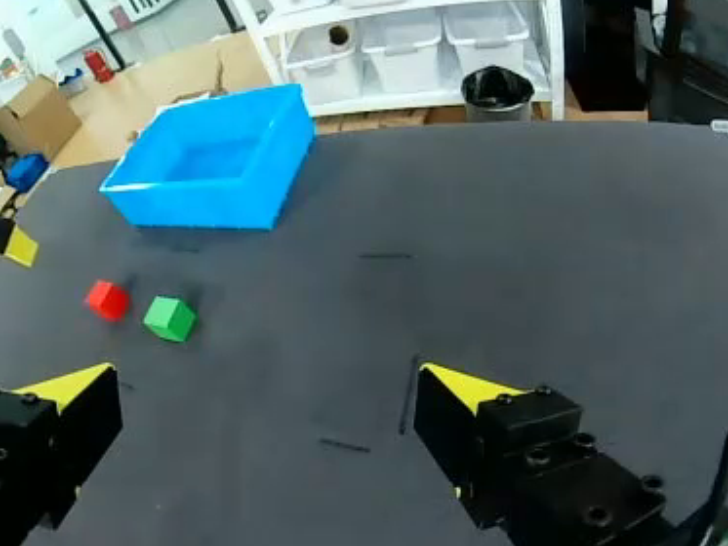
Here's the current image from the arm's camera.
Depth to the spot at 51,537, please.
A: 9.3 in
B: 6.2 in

A

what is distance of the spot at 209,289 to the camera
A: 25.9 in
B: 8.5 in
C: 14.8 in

C

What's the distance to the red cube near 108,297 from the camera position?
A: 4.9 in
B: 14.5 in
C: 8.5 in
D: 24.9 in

B

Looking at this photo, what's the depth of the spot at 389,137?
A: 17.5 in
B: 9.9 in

A

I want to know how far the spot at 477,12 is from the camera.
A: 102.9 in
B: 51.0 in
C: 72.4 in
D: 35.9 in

B

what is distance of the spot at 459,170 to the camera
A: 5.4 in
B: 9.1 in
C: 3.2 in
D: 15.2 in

D

